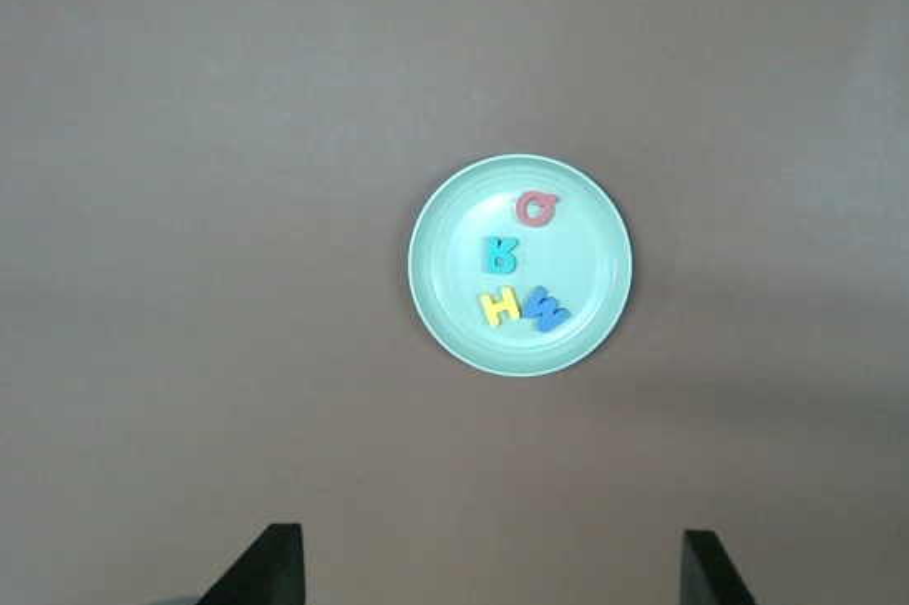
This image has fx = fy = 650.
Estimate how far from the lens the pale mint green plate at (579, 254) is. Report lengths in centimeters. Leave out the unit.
59
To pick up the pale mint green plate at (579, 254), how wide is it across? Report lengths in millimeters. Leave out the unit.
199
